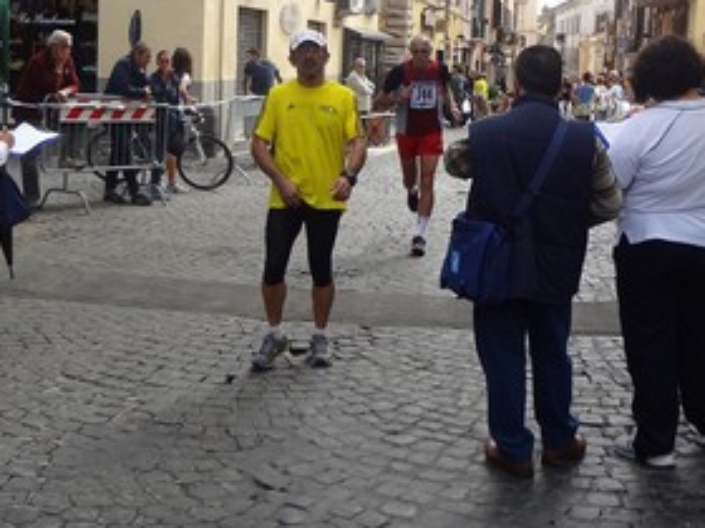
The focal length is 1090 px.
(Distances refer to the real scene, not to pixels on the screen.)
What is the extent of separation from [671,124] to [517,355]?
1.08 meters

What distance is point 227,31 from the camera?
1871cm

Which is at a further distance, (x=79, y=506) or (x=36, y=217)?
(x=36, y=217)

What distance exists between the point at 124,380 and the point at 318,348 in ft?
3.40

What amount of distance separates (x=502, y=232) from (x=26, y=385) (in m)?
2.53

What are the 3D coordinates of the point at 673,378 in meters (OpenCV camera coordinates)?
(1.27, 0.45, 4.42)

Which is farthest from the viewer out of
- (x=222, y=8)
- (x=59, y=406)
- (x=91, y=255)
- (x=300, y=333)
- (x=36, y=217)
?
(x=222, y=8)

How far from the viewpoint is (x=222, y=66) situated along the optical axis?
18671 mm

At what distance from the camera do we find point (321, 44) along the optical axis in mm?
5436

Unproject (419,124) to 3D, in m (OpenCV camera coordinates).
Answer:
(0.56, -1.19, 9.18)

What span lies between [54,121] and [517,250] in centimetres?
822

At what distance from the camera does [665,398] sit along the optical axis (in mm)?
4408

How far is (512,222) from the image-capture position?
13.6ft

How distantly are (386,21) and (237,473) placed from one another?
107 feet

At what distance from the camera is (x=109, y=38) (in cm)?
1750

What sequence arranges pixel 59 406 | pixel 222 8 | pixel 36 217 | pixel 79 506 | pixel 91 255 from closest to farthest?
pixel 79 506 < pixel 59 406 < pixel 91 255 < pixel 36 217 < pixel 222 8

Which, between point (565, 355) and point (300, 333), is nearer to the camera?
point (565, 355)

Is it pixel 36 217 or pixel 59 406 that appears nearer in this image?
pixel 59 406

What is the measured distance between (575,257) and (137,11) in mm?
14069

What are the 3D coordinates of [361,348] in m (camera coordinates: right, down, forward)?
(0.05, 0.47, 6.22)

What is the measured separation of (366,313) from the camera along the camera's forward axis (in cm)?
707

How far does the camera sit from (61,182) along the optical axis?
43.0 ft

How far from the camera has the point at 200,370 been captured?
565 centimetres
